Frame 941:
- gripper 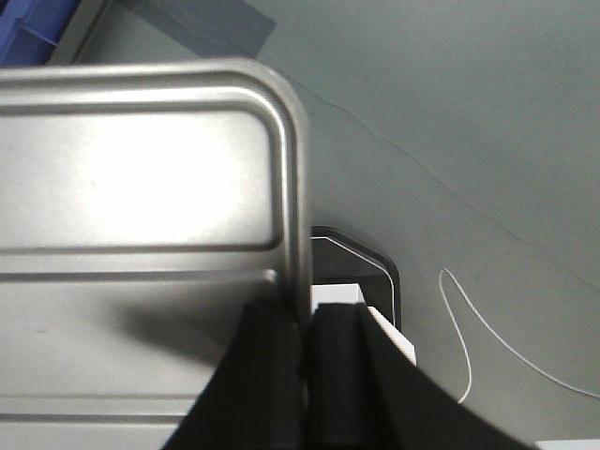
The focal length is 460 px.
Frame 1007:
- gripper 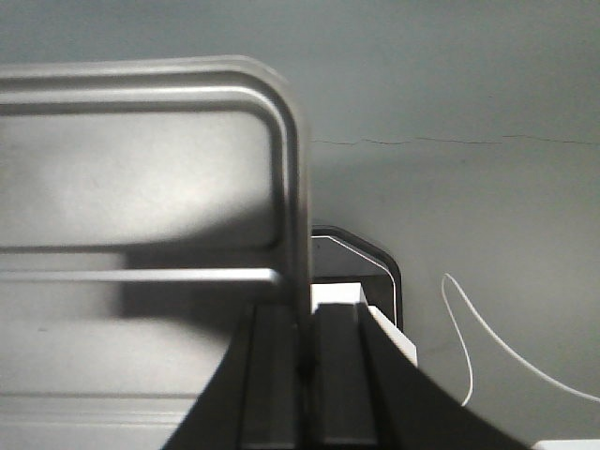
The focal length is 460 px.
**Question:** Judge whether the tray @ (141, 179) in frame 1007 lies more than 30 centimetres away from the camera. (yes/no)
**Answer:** no

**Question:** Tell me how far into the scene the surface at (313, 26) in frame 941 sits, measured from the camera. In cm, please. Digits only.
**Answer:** 96.0

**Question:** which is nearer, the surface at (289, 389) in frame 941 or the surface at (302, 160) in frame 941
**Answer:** surface at (289, 389) in frame 941

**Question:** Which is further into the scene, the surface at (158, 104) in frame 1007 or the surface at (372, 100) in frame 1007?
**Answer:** surface at (372, 100) in frame 1007

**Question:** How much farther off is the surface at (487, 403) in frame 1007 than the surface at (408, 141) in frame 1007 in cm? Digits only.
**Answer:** 22.8

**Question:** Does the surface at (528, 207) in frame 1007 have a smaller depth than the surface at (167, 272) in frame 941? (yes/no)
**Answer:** no

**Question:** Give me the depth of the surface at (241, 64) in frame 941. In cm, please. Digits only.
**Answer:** 10.1

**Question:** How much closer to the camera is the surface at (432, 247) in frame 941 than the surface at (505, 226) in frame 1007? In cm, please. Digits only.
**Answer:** 15.2

